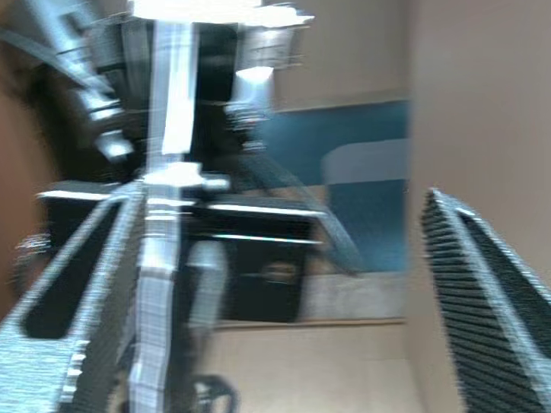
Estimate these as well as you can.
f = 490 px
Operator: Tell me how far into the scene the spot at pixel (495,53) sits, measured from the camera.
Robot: 0.583 meters from the camera.
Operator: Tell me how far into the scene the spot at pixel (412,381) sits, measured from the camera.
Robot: 1.173 meters from the camera.
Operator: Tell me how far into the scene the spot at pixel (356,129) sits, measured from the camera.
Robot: 1.449 meters from the camera.
